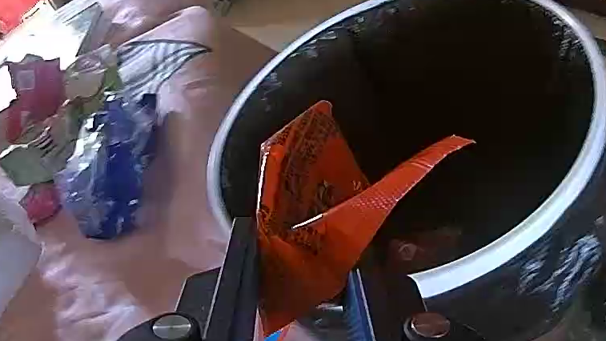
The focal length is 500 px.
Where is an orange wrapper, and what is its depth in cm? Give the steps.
Pixel: (334, 226)
Endpoints: (263, 144), (371, 241)
Apparent size = sqrt((371 - 263)^2 + (241 - 144)^2) = 145 px
Real size: about 3.4 cm
Distance from the camera = focal length * real size / apparent size = 500 * 3.4 / 145 = 11.7 cm
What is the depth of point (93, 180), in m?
0.267
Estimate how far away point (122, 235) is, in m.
0.282
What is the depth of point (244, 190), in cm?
26.1
